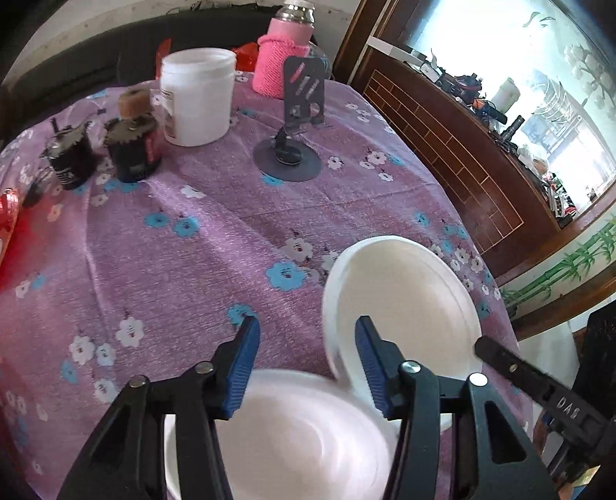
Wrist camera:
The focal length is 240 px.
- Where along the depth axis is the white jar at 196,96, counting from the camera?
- roughly 0.176 m
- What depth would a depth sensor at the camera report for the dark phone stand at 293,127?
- roughly 0.210 m
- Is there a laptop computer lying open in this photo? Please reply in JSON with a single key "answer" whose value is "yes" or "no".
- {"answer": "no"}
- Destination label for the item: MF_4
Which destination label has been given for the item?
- The destination label given for the item is MF_4.
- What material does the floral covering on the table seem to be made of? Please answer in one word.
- Fabric
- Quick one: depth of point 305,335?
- roughly 0.173 m
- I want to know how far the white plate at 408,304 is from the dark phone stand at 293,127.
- roughly 0.194 m
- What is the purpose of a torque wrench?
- A torque wrench is used to tighten a fastener to a specified torque.
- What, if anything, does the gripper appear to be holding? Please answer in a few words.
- Nothing visible
